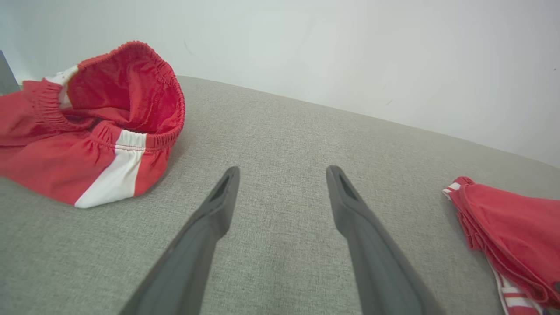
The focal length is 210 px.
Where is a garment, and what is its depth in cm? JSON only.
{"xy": [110, 106], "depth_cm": 21.7}
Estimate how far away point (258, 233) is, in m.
0.188
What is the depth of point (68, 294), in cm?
13.7
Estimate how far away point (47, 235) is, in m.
0.159
